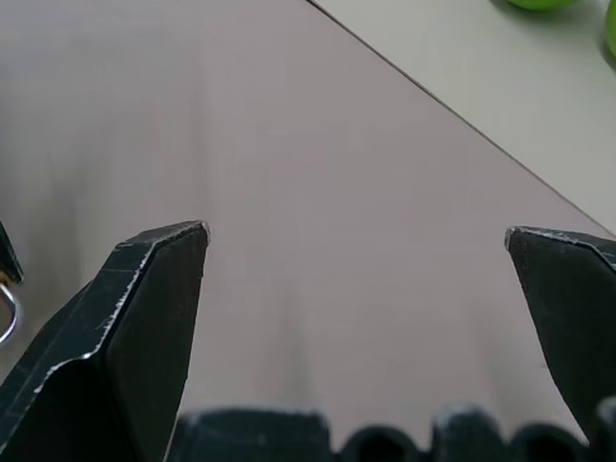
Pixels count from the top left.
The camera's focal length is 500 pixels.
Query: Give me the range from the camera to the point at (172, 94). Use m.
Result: From the lens, the point at (172, 94) is about 0.246 meters away.
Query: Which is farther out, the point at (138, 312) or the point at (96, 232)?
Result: Given the point at (138, 312) and the point at (96, 232), the farther one from the lens is the point at (96, 232).
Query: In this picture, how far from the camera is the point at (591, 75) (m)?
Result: From the lens, the point at (591, 75) is about 0.279 meters away.
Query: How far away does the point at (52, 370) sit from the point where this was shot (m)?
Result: The point at (52, 370) is at a depth of 0.057 meters.
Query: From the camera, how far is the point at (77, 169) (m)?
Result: The distance between the lens and the point at (77, 169) is 0.215 meters.
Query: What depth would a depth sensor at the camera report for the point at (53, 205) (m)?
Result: The depth of the point at (53, 205) is 0.203 meters.
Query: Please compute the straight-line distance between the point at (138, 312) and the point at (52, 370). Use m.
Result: The distance from the point at (138, 312) to the point at (52, 370) is 0.013 meters.
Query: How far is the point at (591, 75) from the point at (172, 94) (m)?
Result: The point at (591, 75) and the point at (172, 94) are 0.236 meters apart.
